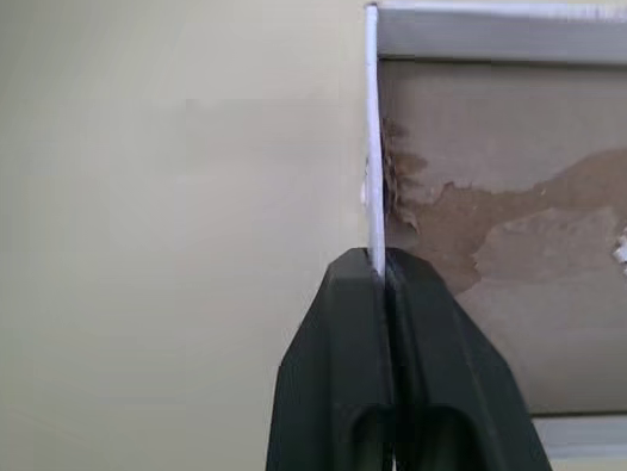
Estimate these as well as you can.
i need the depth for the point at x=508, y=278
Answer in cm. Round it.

11

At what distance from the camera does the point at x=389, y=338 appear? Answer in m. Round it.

0.07

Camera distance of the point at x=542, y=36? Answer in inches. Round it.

4

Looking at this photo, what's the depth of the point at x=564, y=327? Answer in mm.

115

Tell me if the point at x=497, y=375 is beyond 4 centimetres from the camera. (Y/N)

Y

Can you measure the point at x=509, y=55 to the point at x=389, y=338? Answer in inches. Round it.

3

